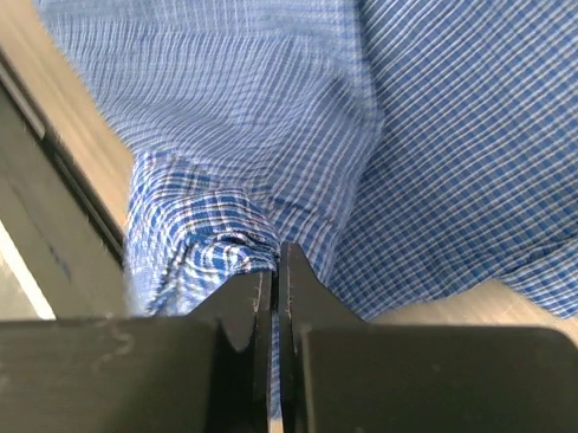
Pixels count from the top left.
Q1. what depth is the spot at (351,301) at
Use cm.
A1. 31.1 cm

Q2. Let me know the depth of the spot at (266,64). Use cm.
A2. 32.3 cm

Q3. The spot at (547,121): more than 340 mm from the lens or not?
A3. No

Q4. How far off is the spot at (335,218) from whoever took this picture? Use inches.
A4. 10.0 in

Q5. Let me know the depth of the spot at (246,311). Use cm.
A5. 8.9 cm

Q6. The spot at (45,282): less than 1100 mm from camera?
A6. Yes

